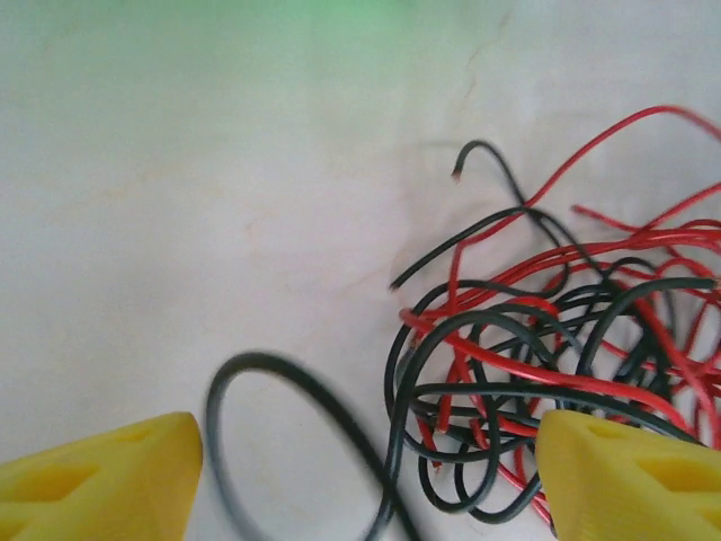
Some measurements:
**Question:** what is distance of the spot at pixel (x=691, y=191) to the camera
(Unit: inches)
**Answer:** 10.1 inches

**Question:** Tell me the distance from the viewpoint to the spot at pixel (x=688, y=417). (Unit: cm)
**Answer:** 19.8 centimeters

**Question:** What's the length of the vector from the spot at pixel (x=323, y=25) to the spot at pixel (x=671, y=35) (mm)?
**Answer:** 253 millimeters

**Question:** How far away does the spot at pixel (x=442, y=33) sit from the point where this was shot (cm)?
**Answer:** 23.6 centimeters

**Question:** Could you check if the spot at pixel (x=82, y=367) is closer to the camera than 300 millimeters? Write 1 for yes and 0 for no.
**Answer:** 1

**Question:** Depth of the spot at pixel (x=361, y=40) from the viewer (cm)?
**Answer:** 21.8 centimeters

